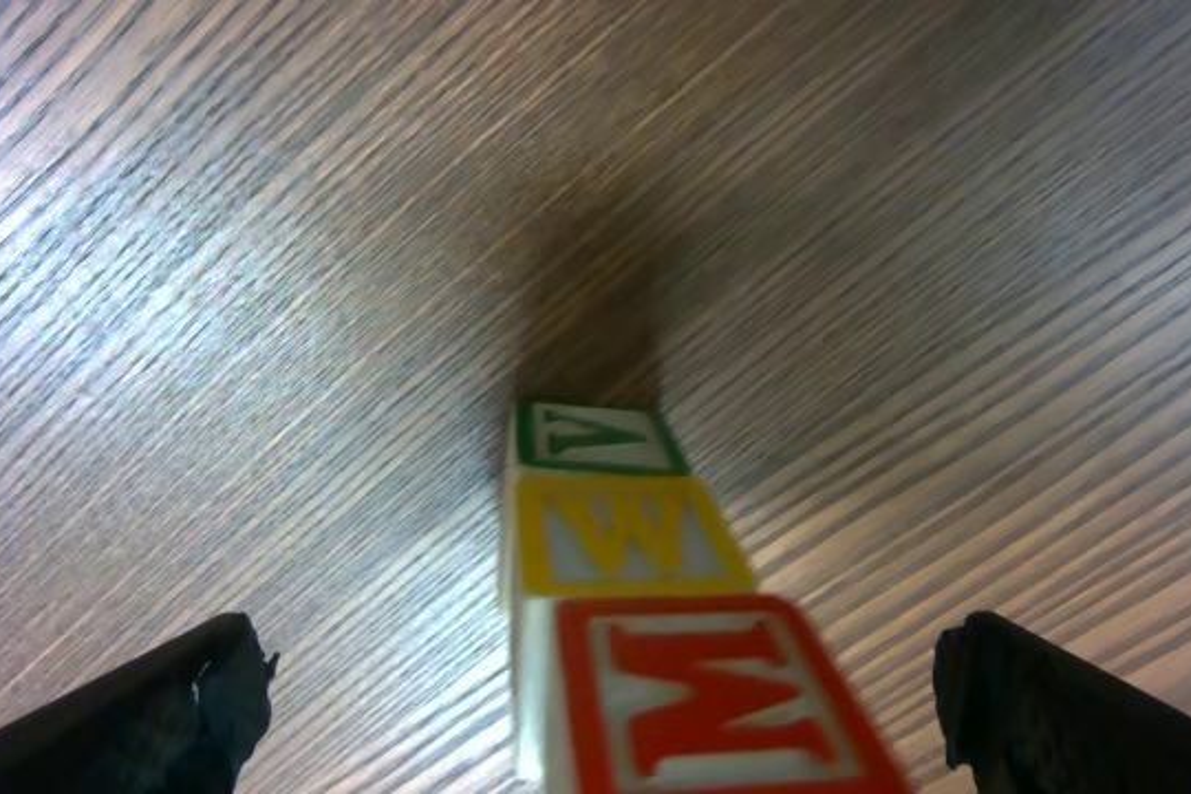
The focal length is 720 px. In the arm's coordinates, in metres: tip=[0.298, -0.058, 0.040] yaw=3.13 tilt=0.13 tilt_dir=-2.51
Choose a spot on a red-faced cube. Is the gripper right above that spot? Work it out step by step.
Red-faced cube: pixel (702, 706)
Spot straight below the gripper: (580, 465)
Error right in the image: about 0.007 m
Error up in the image: about 0.014 m (measured in the arm's xy plane; from this camera angle, the point appears below the landing spot)
Image right, in the arm's axes = (cos(yaw), sin(yaw)) = (cos(3.13), sin(3.13)) = (-1.000, 0.012)
Image up, in the arm's axes = (-sin(yaw), cos(yaw)) = (-0.012, -1.000)
Move = error right * image right + error up * image up = 0.007 * (-1.000, 0.012) + 0.014 * (-0.012, -1.000) = (-0.007, -0.014) m
Target = tip + move = (0.298, -0.058) + (-0.007, -0.014) = (0.291, -0.072) m
Length of the move = sqrt((-0.007)^2 + (-0.014)^2) = 0.016 m
Lined up (within 0.02 m)? 0.016 < 0.02, so yes
